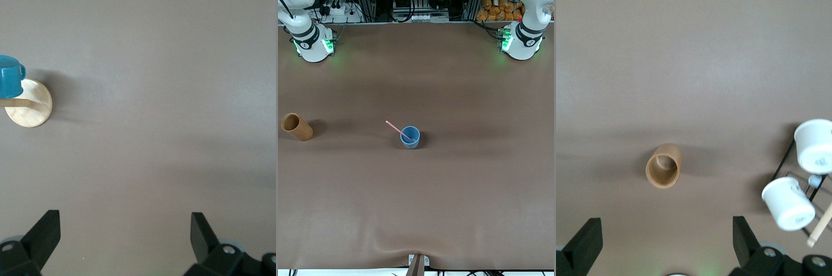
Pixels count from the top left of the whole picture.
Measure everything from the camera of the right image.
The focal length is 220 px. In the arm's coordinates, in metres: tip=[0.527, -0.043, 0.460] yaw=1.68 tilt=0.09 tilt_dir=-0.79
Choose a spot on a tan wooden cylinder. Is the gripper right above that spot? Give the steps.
Tan wooden cylinder: at (663, 167)
Going straight down, the gripper lands at: (689, 132)
Gap right in the picture ≈ -0.069 m
Gap up in the picture ≈ -0.088 m
Picture right, in the arm's axes = (cos(yaw), sin(yaw)) = (cos(1.68), sin(1.68)) = (-0.109, 0.994)
Picture up, in the arm's axes = (-sin(yaw), cos(yaw)) = (-0.994, -0.109)
Move = gap right × picture right + gap up × picture up = -0.069 × (-0.109, 0.994) + (-0.088) × (-0.994, -0.109) = (0.095, -0.059) m
New position = tip + move = (0.527, -0.043) + (0.095, -0.059) = (0.622, -0.102) m
Length of the move = √(0.095² + (-0.059)²) = 0.112 m
Lined up (within 0.02 m)? 0.112 ≥ 0.02, so no
